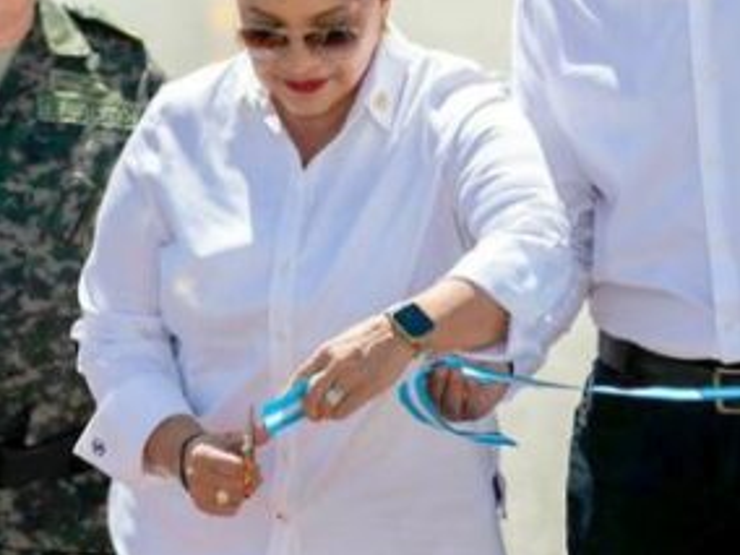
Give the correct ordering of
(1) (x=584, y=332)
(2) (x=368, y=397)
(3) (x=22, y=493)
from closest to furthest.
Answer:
(2) (x=368, y=397) < (3) (x=22, y=493) < (1) (x=584, y=332)

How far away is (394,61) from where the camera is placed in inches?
328

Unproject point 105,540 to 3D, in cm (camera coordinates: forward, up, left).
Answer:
(972, -44, 44)

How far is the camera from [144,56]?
10.0 metres

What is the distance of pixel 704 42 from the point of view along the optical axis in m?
8.58

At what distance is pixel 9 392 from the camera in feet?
31.7

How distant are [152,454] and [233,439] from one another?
16 cm

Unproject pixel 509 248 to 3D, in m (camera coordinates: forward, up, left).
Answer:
(7.98, 0.04, -0.19)

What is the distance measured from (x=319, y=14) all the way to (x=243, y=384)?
0.57 meters

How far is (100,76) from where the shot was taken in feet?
32.4

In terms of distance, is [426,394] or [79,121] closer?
[426,394]

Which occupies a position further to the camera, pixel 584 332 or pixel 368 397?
pixel 584 332

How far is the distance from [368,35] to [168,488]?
2.48 ft

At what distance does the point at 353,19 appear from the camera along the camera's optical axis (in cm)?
808

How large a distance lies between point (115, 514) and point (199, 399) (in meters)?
0.34

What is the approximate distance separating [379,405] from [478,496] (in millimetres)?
235

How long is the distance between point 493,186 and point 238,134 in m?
0.44

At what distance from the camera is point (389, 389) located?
26.4 feet

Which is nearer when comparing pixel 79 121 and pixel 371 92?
pixel 371 92

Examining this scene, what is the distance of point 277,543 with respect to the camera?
8263mm

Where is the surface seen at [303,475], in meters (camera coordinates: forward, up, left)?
(8.31, -0.28, 0.09)

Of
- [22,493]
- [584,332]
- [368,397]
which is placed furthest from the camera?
[584,332]

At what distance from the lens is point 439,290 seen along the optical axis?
7.93 m
